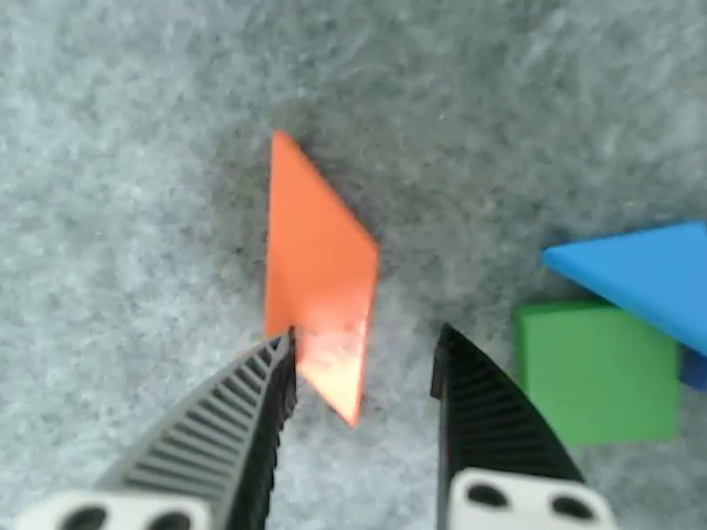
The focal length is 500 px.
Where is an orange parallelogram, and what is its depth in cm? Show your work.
Pixel: (318, 268)
Edge pixels: (266, 276), (376, 280)
Size in the image = √((376 − 266)² + (280 − 276)²) = 110 px
Actual size ≈ 2.6 cm
Distance from the camera = focal length × actual size ÷ size in the image = 500 × 2.6 ÷ 110 = 11.8 cm
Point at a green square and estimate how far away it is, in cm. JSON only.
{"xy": [597, 372], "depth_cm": 11.5}
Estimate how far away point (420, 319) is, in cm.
12.3
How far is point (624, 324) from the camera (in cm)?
11.3
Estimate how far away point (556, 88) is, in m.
0.10
